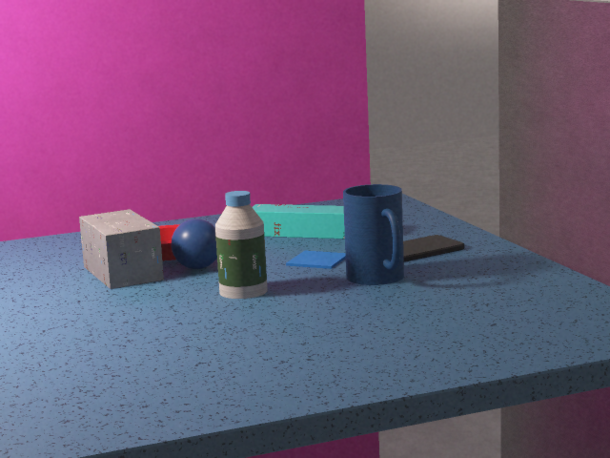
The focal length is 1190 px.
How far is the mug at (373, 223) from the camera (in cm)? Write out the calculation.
Actual size ≈ 13.3 cm
Opposite edges: (372, 184), (375, 284)
Size in the image = sqrt((375 - 372)^2 + (284 - 184)^2) = 100 px
Depth = focal length * actual size / size in the image = 1190 * 13.3 / 100 = 158.3 cm
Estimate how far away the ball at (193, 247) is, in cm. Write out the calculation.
Actual size ≈ 6.4 cm
Opposite edges: (192, 220), (195, 268)
Size in the image = sqrt((195 - 192)^2 + (268 - 220)^2) = 48 px
Depth = focal length * actual size / size in the image = 1190 * 6.4 / 48 = 158.7 cm
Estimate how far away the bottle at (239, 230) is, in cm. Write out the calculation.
Actual size ≈ 13.0 cm
Opposite edges: (237, 191), (243, 297)
Size in the image = sqrt((243 - 237)^2 + (297 - 191)^2) = 106 px
Depth = focal length * actual size / size in the image = 1190 * 13.0 / 106 = 145.9 cm
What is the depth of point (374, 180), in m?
5.691
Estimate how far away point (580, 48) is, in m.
1.773
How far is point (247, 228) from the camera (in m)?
1.427
